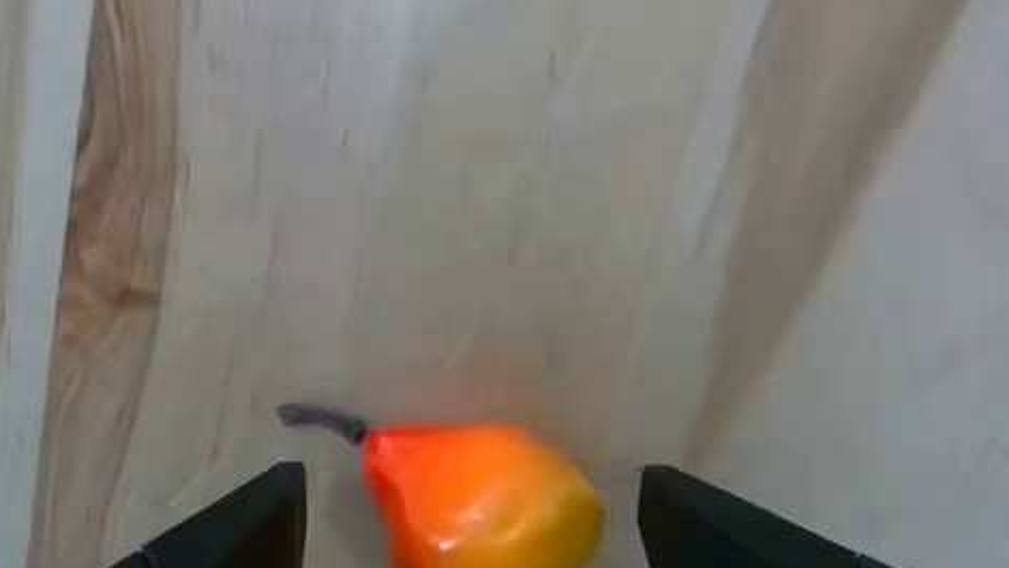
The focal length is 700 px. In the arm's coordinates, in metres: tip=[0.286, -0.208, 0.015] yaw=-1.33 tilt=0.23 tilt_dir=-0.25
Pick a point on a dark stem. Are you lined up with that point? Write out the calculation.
Dark stem: at (326, 421)
Where the gripper would land: (474, 505)
Error right in the image ≈ -0.023 m
Error up in the image ≈ 0.013 m
Image right, in the arm's axes = (cos(yaw), sin(yaw)) = (cos(-1.33), sin(-1.33)) = (0.238, -0.971)
Image up, in the arm's axes = (-sin(yaw), cos(yaw)) = (0.971, 0.238)
Move = error right × image right + error up × image up = -0.023 × (0.238, -0.971) + 0.013 × (0.971, 0.238) = (0.007, 0.025) m
New position = tip + move = (0.286, -0.208) + (0.007, 0.025) = (0.293, -0.183) m
Length of the move = √(0.007² + 0.025²) = 0.026 m
Lined up (within 0.02 m)? 0.026 ≥ 0.02, so no
